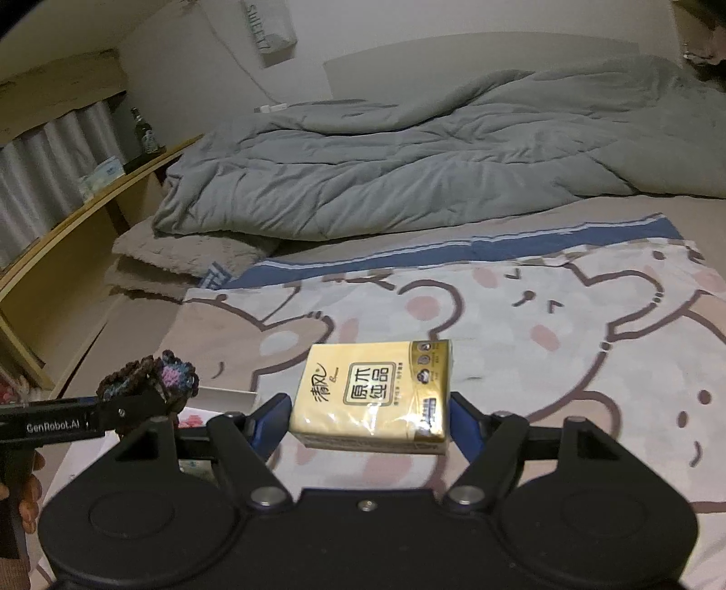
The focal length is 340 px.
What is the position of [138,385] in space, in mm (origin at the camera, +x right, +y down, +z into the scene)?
(-170, 51, 203)

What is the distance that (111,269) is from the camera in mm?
753

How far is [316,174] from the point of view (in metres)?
0.701

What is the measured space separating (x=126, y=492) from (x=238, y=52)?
135.6 cm

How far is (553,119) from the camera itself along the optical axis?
0.612 m

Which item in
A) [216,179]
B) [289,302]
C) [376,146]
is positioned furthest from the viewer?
[376,146]

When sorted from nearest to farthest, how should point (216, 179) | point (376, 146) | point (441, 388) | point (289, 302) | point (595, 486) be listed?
point (595, 486) → point (441, 388) → point (289, 302) → point (216, 179) → point (376, 146)

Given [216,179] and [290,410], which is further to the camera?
[216,179]

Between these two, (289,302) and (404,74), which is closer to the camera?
(289,302)

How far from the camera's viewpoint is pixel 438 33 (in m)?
0.781

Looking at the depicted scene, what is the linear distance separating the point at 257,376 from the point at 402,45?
104.7 cm

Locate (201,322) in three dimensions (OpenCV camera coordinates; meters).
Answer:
(-0.306, 0.013, 0.561)

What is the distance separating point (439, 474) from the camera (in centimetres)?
28.2

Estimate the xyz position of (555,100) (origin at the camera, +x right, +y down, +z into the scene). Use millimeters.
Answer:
(491, -570, 664)

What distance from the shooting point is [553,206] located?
58.6 cm

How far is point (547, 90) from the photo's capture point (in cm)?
67.3

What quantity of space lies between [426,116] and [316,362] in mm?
910

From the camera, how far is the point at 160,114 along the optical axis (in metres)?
1.014

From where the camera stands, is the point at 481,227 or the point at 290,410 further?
the point at 481,227

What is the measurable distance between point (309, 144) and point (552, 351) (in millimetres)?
744

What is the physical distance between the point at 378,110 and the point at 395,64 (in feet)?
0.669

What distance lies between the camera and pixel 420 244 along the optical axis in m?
0.610

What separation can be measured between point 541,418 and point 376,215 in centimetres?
50.2
